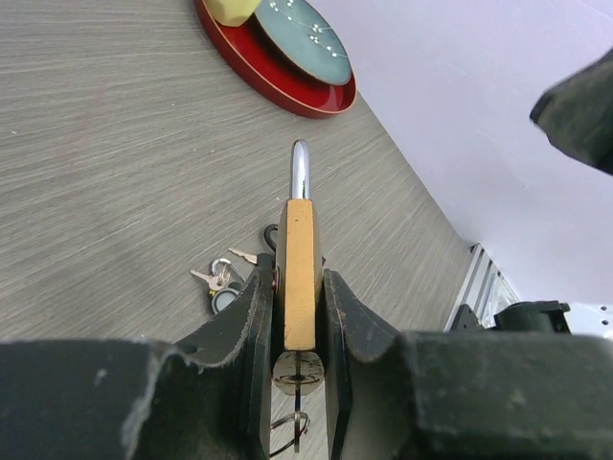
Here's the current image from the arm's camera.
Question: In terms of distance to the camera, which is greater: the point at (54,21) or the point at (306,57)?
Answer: The point at (306,57).

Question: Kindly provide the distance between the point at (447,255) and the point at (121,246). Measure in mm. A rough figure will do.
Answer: 542 mm.

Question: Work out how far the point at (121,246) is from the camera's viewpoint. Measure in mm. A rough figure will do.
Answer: 300 mm.

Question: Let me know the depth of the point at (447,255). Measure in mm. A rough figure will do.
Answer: 666 mm.

